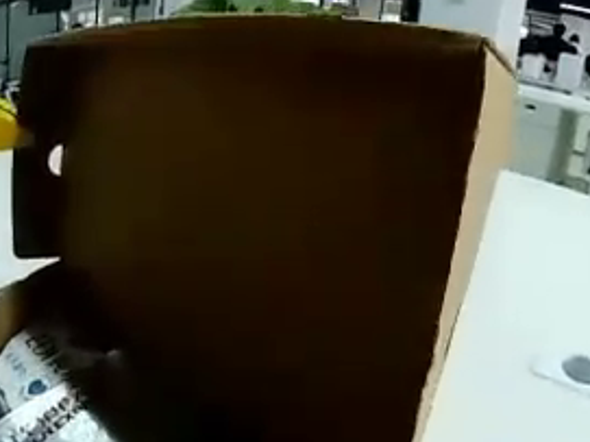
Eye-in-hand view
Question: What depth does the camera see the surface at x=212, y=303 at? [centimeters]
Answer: about 21.0 centimeters

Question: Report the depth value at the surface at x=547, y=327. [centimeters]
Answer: about 39.3 centimeters

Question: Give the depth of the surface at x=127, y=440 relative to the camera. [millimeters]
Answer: about 203 millimeters

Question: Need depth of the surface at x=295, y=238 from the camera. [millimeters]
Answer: about 172 millimeters

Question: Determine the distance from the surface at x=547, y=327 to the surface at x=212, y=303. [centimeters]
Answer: about 34.5 centimeters

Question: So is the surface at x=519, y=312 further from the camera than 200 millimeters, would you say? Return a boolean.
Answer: true

